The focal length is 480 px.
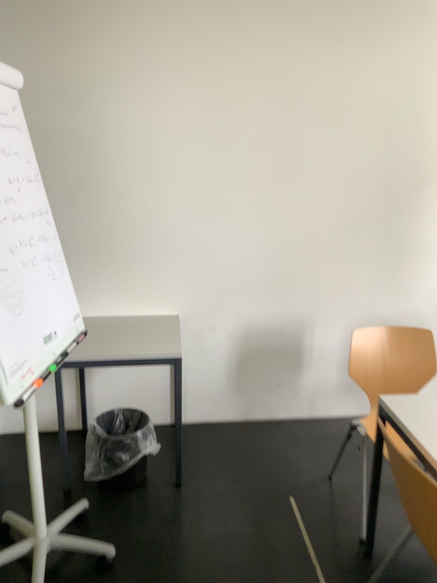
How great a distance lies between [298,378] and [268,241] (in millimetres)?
908

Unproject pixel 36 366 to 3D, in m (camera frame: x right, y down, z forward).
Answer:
(-0.59, 0.27, 1.58)

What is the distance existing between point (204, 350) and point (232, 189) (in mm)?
988

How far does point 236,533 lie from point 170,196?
5.69 ft

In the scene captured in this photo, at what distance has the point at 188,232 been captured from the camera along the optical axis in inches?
109

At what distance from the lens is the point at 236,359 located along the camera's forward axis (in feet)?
9.85

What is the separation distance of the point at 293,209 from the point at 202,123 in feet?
2.32

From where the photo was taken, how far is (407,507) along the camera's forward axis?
4.94 feet

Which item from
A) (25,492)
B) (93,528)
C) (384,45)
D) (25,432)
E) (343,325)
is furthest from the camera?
(343,325)

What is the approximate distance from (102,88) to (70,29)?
31 cm

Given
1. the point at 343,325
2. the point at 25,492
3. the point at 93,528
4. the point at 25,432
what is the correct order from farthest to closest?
the point at 343,325 → the point at 25,492 → the point at 93,528 → the point at 25,432

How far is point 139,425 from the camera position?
8.16ft

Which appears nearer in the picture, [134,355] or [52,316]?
[52,316]

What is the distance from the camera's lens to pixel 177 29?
251 cm

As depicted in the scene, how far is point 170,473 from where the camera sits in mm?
2559

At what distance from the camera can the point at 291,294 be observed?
293cm

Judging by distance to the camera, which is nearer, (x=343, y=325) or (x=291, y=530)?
(x=291, y=530)

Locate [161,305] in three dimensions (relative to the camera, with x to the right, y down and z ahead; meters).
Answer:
(-0.33, 0.12, 2.86)

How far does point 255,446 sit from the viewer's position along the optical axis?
283 centimetres

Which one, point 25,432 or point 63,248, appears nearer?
point 25,432

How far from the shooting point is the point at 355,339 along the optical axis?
2.40m

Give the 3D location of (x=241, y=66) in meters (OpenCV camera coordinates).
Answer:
(0.13, -1.17, 2.58)

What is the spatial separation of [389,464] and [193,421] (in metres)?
1.76
